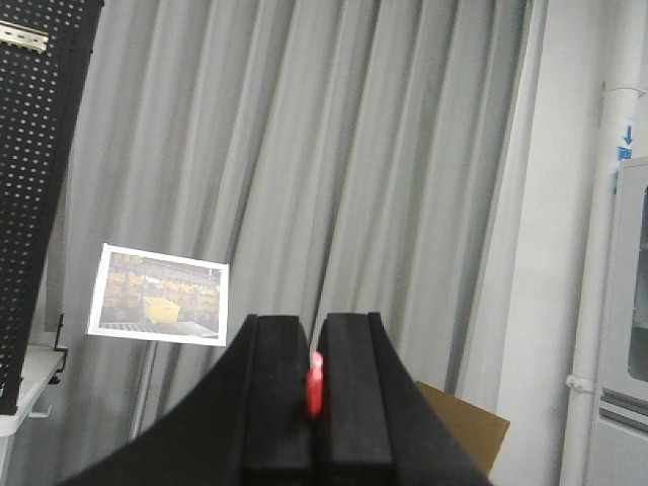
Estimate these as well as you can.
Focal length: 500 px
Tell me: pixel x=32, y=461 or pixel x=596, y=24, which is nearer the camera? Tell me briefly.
Pixel x=32, y=461, by the look of it.

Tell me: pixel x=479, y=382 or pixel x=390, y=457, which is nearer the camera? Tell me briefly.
Pixel x=390, y=457, by the look of it.

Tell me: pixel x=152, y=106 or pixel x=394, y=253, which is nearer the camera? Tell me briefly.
Pixel x=152, y=106, by the look of it.

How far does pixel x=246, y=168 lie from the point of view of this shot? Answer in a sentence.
I'd estimate 1.69 meters.

